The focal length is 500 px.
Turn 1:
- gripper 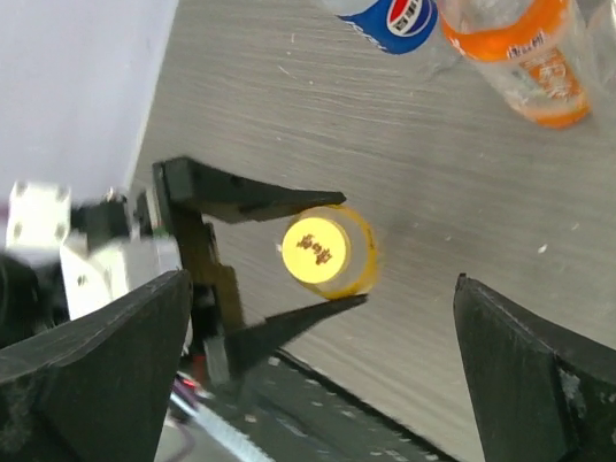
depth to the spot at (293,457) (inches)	20
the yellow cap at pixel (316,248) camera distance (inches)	9
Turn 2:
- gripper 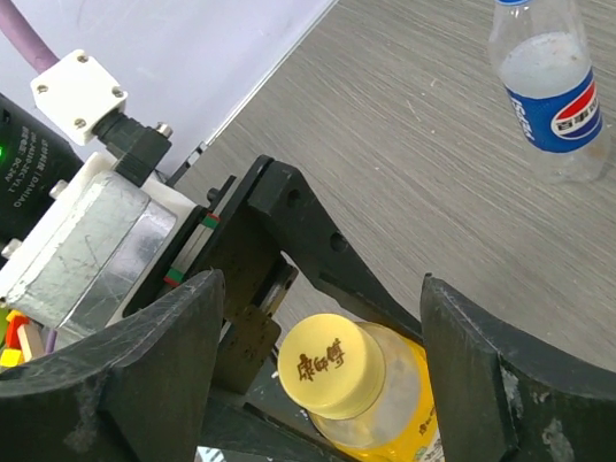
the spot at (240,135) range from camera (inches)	28
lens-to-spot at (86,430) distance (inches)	3
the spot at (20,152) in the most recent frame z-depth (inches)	7
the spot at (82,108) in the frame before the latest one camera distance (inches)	29
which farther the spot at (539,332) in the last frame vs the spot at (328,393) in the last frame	spot at (539,332) in the last frame
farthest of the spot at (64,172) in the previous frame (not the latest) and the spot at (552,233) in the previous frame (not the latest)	spot at (64,172) in the previous frame (not the latest)
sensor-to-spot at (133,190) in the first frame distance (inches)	29
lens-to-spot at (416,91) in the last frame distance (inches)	22
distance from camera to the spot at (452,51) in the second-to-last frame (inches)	17
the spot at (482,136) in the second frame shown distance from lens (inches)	20
